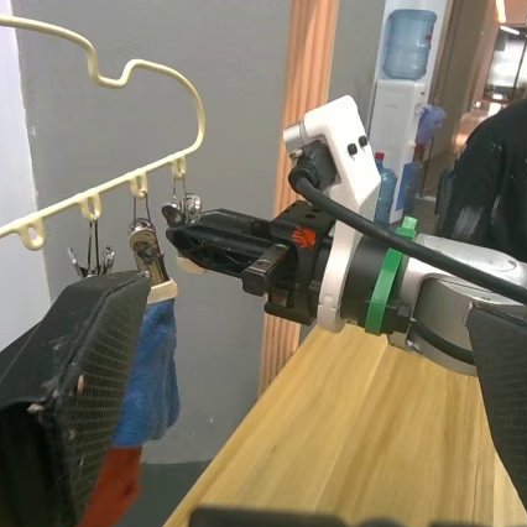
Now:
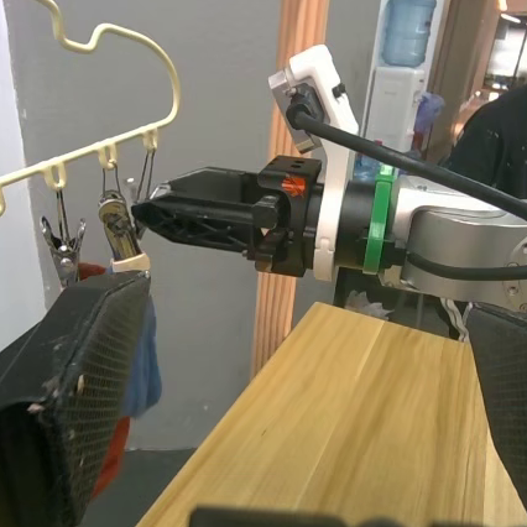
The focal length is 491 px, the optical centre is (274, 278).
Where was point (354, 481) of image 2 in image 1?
[364, 498]
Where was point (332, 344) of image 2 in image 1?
[339, 359]
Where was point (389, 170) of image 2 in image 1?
moved
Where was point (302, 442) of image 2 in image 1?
[312, 458]
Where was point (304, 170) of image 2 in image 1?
moved
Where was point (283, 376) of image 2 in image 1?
[292, 392]
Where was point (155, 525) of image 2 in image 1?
out of view
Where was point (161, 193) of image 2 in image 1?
moved
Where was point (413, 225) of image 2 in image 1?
moved
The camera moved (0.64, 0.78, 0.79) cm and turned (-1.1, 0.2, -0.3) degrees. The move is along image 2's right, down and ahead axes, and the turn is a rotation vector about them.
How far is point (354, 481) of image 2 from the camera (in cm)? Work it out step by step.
In image 1: (364, 498)
Lens distortion: small
Without the rotation = (364, 498) rotated by (1.1, -0.2, 0.3) degrees = (360, 487)
Parallax in x = 360 - 354 = 6 px, too small to triangulate
Estimated depth ~ 39.0 cm
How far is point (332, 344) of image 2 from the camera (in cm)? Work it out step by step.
In image 1: (339, 359)
Lens distortion: small
Without the rotation = (339, 359) rotated by (1.1, -0.2, 0.3) degrees = (337, 350)
Parallax in y = 350 - 344 = 6 px, too small to triangulate
Estimated depth ~ 56.0 cm
